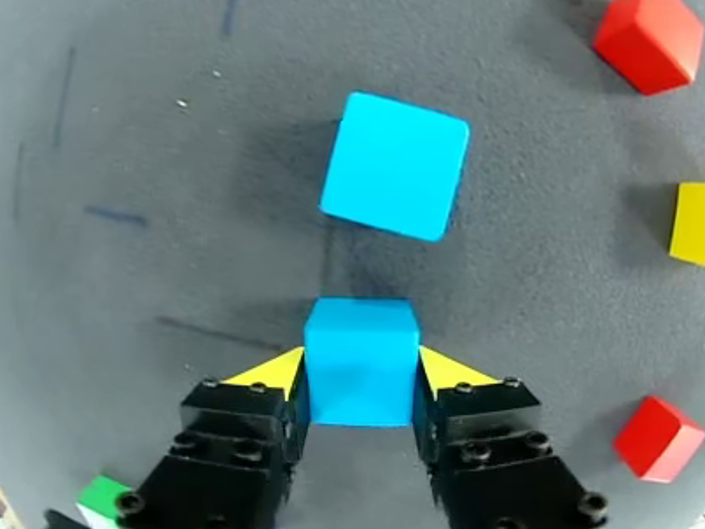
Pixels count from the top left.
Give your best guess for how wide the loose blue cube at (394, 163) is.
My estimate is 3.0 centimeters.
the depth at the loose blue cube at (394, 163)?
It's roughly 8.5 centimeters from the lens.
